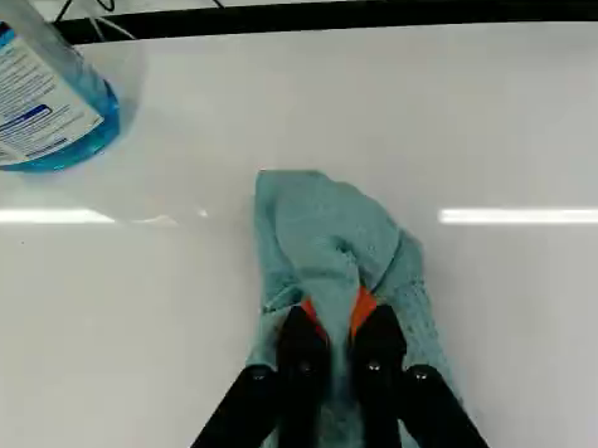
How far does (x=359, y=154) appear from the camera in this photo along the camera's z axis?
247 mm

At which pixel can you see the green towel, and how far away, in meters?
(326,229), 0.148 meters

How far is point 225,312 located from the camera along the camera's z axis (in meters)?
0.220

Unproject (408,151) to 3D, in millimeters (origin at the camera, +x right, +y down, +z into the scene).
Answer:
(90, -59, 241)

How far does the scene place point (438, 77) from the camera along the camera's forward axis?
0.260 m

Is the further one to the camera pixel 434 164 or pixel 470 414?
pixel 434 164

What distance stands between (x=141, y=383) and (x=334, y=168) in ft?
0.684

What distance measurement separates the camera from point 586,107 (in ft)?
0.754

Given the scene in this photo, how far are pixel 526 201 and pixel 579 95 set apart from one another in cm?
11.6

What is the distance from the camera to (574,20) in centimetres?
26.4

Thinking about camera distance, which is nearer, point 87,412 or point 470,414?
point 470,414

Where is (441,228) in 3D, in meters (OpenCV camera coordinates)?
(0.108, 0.003, 0.216)

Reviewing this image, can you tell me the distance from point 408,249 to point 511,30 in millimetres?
259

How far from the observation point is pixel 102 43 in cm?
32.4

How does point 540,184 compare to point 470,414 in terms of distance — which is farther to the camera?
point 540,184

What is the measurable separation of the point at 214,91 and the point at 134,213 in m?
0.126

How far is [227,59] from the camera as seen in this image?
297mm

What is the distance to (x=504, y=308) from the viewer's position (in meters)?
0.190
